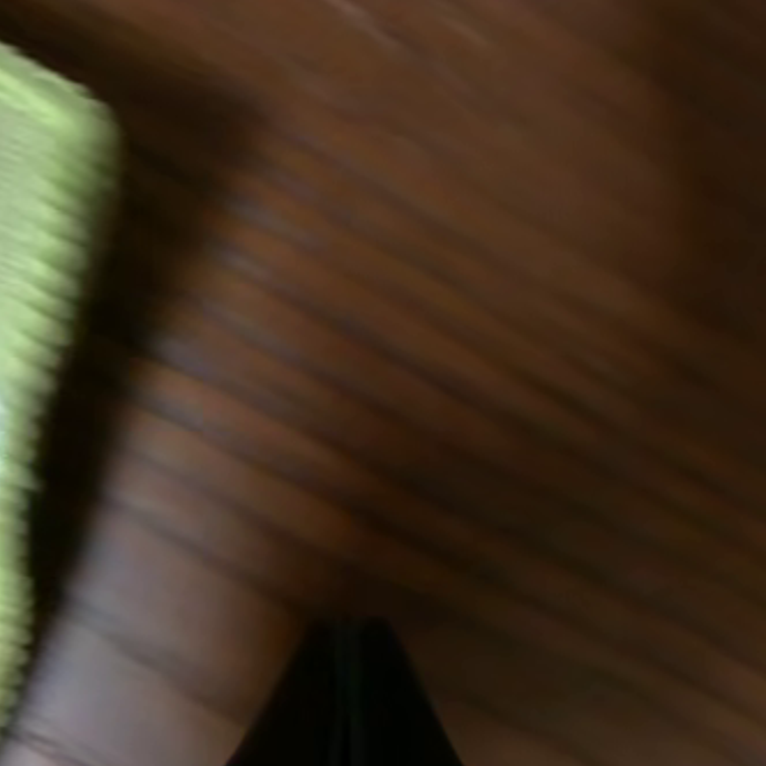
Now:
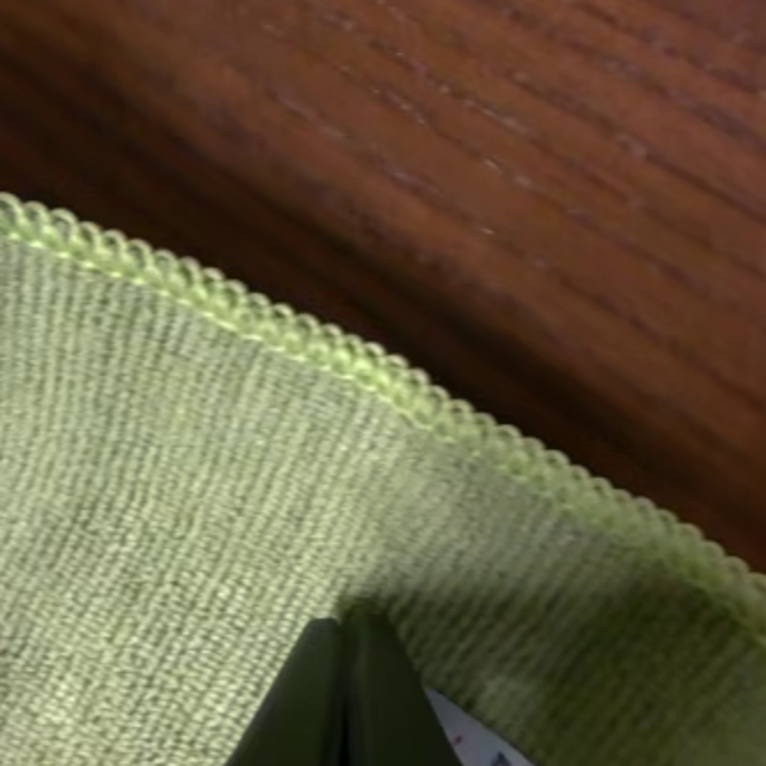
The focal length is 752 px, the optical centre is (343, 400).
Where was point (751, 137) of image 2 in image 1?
out of view
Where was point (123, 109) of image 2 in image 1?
out of view
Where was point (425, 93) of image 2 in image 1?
out of view
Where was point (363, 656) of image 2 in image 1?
on the gripper
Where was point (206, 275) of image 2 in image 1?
out of view
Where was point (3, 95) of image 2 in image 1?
out of view
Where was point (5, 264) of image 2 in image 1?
out of view
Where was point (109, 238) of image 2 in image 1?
out of view
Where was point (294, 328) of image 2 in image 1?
out of view
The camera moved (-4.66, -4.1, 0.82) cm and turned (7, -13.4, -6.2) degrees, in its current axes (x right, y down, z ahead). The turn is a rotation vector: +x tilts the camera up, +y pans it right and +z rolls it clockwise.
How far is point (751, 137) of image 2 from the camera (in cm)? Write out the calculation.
Match in image 1: out of view, so can't triangulate
Depth ≈ 9.6 cm
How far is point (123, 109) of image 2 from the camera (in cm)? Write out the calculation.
Match in image 1: out of view, so can't triangulate
Depth ≈ 11.2 cm
